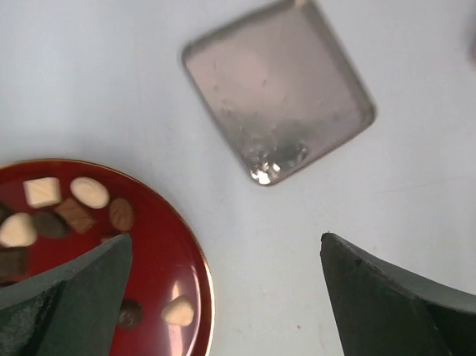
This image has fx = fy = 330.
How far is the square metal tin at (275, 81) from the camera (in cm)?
37.6
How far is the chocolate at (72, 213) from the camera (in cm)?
30.3
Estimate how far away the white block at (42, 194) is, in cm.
31.7
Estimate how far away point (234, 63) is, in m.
0.37
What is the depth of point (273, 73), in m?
0.38
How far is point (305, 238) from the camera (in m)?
0.37
